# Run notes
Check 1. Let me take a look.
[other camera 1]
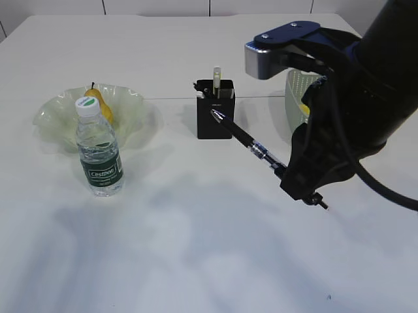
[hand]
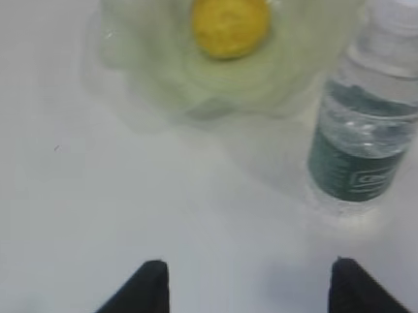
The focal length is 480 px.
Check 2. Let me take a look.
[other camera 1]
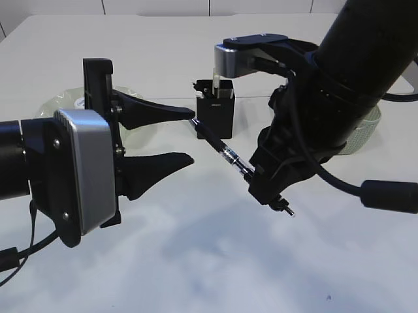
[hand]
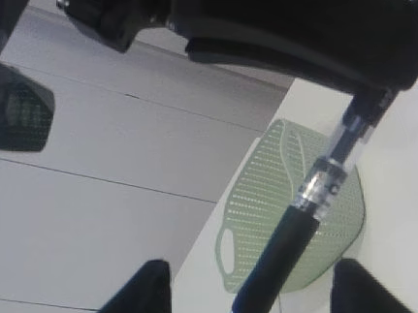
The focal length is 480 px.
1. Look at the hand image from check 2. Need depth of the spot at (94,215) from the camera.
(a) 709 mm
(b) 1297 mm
b
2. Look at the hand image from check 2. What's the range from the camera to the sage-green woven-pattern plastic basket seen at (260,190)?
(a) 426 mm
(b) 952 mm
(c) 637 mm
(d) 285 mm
c
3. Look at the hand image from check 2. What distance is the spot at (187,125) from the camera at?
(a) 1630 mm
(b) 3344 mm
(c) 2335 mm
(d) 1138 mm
a
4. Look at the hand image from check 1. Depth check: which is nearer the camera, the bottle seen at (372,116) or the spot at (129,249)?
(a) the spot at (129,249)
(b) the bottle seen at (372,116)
b
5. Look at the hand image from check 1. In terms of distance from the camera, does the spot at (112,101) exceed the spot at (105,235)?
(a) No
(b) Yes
b
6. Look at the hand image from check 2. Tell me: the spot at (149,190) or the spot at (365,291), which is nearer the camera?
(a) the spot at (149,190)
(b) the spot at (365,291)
b
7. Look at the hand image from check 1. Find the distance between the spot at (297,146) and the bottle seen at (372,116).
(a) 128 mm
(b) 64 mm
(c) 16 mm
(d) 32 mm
a
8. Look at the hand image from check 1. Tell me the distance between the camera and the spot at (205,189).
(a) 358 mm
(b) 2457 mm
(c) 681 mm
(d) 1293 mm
a
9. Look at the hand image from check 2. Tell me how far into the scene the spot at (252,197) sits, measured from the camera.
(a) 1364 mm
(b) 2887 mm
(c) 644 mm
c
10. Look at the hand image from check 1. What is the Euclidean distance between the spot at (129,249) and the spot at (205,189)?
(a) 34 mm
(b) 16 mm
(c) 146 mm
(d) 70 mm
d
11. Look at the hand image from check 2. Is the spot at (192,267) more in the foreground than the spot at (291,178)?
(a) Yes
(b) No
b
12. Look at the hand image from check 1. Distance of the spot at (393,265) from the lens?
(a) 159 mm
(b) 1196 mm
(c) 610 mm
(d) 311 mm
d
